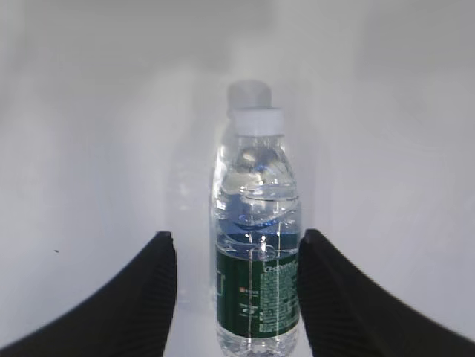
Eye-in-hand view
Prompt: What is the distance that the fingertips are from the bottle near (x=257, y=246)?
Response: I estimate 11.6 cm.

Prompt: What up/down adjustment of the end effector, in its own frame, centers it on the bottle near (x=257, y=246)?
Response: The gripper should go 7.1 cm down.

